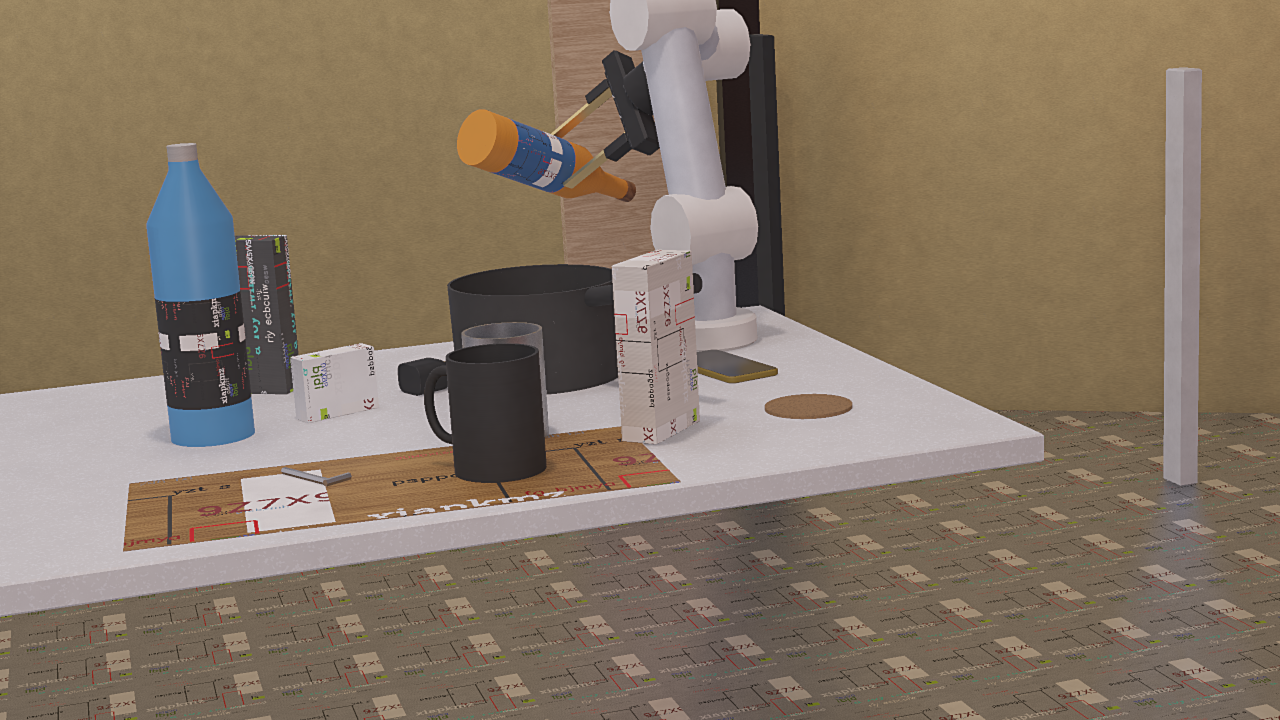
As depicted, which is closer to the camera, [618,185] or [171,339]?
[171,339]

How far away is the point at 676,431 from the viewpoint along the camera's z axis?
186.4 centimetres

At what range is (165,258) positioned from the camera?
188.7cm

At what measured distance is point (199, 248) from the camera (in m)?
1.884

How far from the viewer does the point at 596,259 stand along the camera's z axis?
14.228ft

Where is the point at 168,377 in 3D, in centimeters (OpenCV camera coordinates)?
(-49.2, 1.8, 192.5)

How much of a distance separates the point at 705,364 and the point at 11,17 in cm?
423.5

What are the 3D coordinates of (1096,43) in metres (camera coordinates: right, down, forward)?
(1.208, -0.837, 4.876)

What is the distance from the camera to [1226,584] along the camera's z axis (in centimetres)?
372.3

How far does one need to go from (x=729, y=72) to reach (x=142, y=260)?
3766 mm

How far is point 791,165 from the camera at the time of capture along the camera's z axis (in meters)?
5.164

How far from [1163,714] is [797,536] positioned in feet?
3.893

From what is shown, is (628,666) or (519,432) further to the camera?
(628,666)

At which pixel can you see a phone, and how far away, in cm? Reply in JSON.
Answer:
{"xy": [731, 367], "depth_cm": 211.3}

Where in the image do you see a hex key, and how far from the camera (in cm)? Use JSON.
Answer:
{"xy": [316, 477], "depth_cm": 176.0}

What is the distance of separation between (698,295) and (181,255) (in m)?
0.649

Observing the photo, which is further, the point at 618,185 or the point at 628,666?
the point at 628,666

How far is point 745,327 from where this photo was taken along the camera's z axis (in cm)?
224.3

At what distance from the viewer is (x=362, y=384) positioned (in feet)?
6.673
